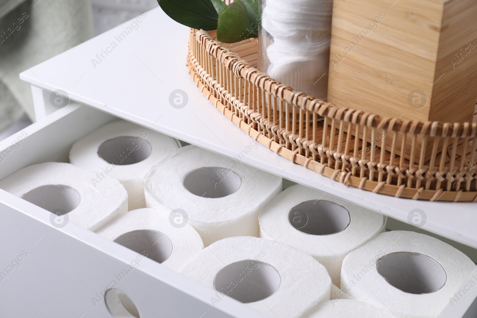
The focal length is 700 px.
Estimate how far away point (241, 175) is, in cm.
55.6
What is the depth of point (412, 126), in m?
0.405
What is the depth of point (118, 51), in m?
0.592
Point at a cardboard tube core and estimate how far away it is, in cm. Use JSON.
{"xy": [412, 272], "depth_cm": 49.3}
